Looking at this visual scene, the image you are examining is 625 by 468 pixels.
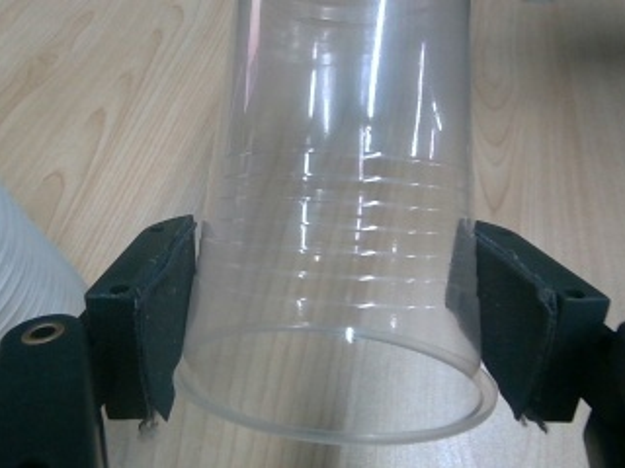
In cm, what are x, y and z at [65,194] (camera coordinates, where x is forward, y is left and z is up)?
(20.8, 12.6, 2.0)

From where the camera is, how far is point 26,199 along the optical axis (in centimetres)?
20.4

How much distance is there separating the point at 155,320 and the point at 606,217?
22.1cm

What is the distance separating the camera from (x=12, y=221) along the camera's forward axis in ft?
0.416

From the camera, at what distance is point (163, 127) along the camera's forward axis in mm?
236

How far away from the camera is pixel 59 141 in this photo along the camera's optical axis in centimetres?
22.8

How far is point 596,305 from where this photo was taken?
0.223 feet

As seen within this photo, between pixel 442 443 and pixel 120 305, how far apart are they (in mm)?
129

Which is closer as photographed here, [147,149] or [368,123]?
[368,123]

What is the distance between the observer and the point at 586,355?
7.3 centimetres

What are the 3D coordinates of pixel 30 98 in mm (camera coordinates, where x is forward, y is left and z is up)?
(246, 172, 83)

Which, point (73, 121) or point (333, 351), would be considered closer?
point (333, 351)

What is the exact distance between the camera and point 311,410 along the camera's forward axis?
15.5cm

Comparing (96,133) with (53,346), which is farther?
(96,133)

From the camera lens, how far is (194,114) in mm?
243

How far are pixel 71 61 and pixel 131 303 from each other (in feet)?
0.878

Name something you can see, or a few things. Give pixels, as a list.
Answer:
- clear cup (338,225)

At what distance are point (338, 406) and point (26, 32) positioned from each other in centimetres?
32.0
